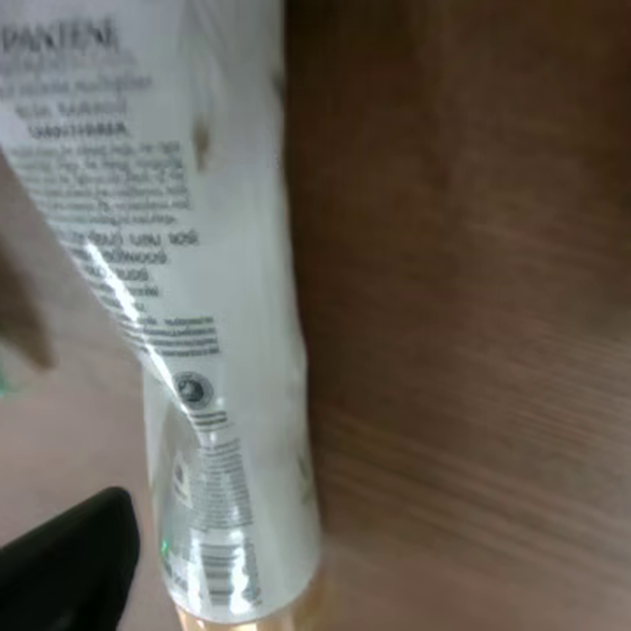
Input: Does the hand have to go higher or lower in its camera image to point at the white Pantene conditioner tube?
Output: Needs to go up.
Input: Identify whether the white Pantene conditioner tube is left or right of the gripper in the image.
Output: Left, no doubt.
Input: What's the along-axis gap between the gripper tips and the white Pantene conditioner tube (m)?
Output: The white Pantene conditioner tube is 0.012 metres ahead.
